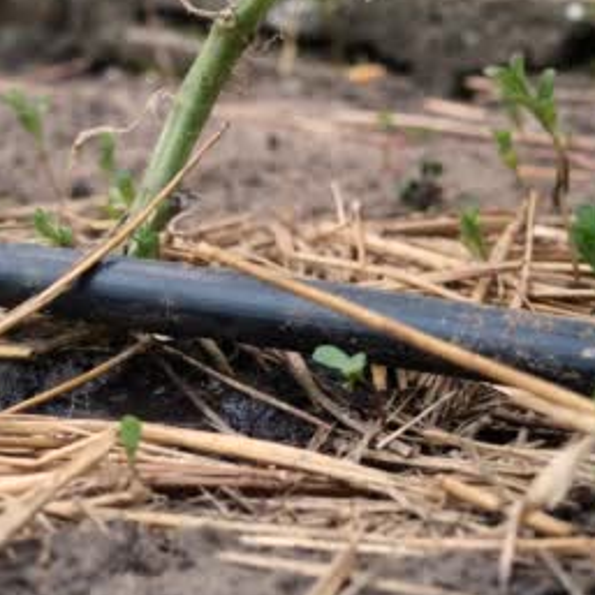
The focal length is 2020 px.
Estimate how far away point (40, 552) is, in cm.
46.0
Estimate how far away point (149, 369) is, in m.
0.538
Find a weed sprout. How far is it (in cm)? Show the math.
Location: (538, 112)
Edge pixels: (512, 56), (561, 204)
Apparent span = sqrt((561 - 512)**2 + (204 - 56)**2) = 156 px
True span ~ 4.2 cm
Depth = focal length * true span / apparent span = 2020 * 4.2 / 156 = 54.4 cm
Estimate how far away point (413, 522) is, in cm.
46.8
